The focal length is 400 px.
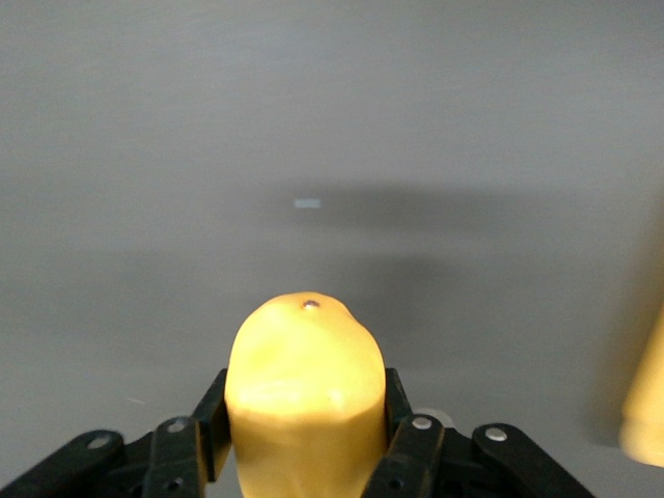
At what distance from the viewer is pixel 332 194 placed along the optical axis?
0.934 ft

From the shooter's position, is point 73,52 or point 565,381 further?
point 565,381

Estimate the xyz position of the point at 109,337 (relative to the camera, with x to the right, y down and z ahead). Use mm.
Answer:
(-177, 66, 313)

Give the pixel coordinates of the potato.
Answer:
(305, 388)

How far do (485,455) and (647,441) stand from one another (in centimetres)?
35.2

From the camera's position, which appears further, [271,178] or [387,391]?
[271,178]

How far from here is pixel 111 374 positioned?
323 mm

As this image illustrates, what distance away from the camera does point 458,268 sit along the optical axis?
1.007ft

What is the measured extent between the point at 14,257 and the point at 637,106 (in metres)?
0.453

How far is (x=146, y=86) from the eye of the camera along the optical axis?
0.842ft

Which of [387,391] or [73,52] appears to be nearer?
[387,391]

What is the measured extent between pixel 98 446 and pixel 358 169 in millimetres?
221

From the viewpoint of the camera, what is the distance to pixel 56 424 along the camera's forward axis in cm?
33.7

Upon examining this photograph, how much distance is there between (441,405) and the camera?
0.348 metres

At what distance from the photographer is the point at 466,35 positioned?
25.5 centimetres

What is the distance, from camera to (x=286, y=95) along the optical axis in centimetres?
26.2

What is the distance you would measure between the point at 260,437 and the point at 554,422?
33.7 centimetres

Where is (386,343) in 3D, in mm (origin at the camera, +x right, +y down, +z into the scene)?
(41, 73, 326)
